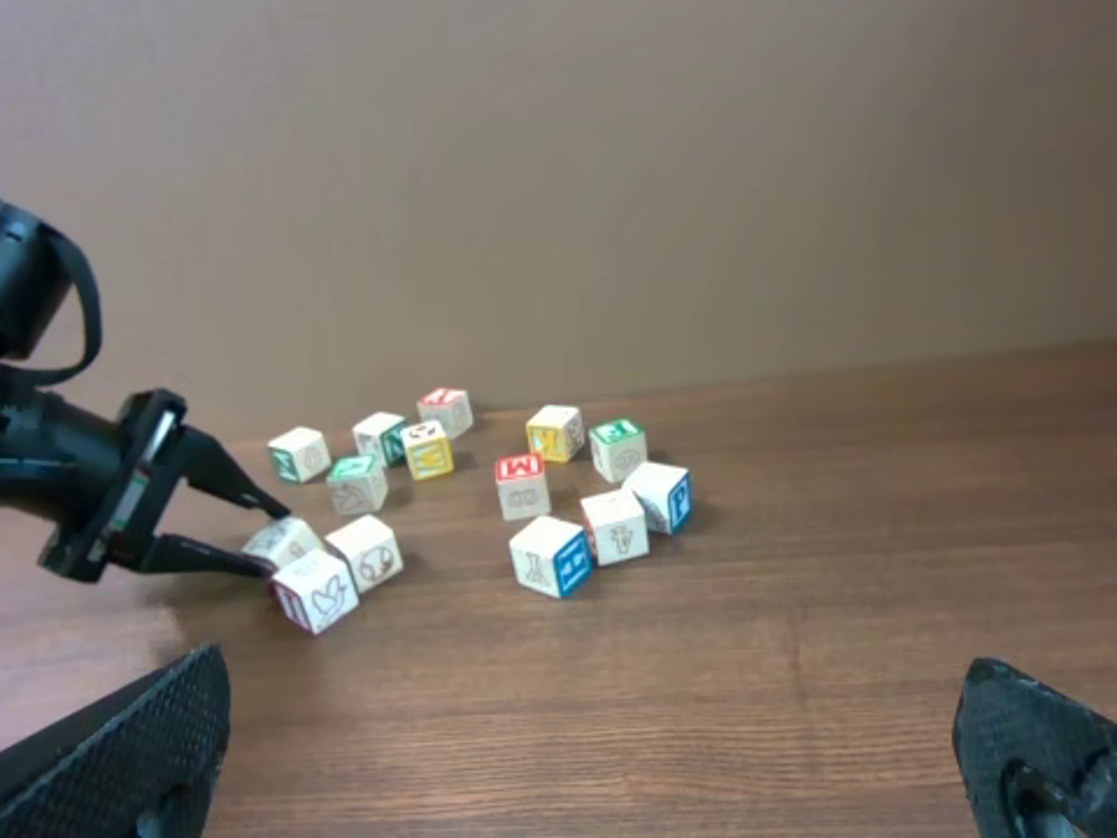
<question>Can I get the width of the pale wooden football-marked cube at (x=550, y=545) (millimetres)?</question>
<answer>42</answer>
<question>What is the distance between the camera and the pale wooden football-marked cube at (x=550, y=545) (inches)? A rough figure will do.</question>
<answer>16</answer>
